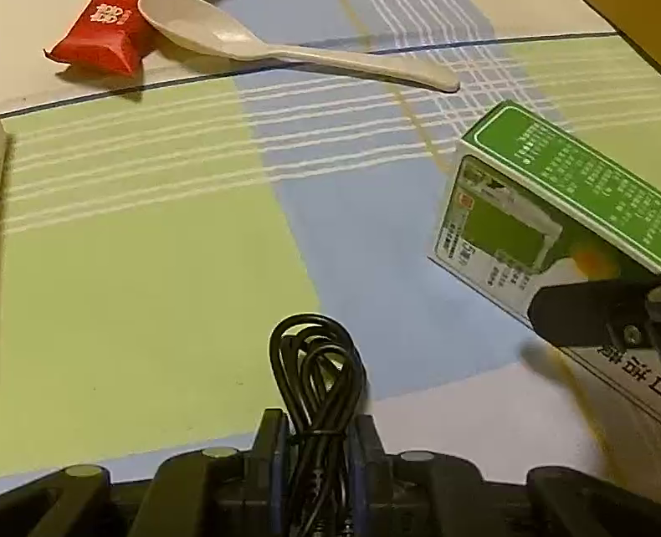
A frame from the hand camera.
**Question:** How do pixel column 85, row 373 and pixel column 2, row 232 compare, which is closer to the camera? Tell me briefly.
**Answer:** Pixel column 85, row 373, I think.

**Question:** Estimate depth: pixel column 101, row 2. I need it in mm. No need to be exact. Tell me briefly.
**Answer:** 272 millimetres or so.

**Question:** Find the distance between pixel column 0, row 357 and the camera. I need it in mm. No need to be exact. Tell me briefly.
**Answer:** Looks like 185 millimetres.

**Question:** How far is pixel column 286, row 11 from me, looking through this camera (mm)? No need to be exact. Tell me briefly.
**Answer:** The camera is 311 millimetres from pixel column 286, row 11.

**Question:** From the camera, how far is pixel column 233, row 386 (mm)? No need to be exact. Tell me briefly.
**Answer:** Maybe 187 millimetres.

